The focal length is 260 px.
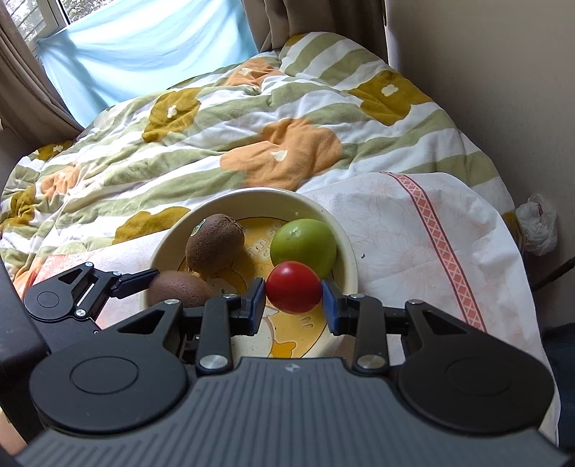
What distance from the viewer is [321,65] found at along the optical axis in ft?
2.687

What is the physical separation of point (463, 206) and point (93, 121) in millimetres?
1533

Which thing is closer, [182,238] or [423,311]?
[423,311]

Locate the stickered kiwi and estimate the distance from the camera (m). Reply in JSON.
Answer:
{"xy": [215, 246], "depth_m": 0.232}

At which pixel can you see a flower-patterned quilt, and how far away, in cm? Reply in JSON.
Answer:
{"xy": [252, 144], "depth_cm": 68.0}

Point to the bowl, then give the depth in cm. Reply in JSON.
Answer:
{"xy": [345, 244], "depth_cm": 21.5}

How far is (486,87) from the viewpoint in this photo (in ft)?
1.852

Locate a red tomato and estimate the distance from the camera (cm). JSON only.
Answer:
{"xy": [293, 292], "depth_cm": 13.2}

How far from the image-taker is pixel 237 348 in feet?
0.687

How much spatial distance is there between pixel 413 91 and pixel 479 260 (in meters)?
0.590

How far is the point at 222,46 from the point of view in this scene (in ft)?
3.706

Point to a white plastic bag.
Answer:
(539, 223)

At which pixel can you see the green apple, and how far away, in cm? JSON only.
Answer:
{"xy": [304, 245], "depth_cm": 20.3}

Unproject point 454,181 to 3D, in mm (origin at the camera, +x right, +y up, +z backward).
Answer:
(192, 46, -270)

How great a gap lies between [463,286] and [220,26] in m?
1.425

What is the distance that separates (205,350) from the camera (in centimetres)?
6.2

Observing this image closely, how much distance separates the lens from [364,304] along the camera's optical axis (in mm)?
93

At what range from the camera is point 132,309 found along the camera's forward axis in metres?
0.256

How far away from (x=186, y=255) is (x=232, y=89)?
687mm

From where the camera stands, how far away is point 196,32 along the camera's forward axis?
1040 millimetres

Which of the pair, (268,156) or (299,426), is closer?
(299,426)

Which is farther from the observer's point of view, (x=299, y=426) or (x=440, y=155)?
(x=440, y=155)

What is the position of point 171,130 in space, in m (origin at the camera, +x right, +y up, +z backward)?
(-0.381, 0.289, -0.762)
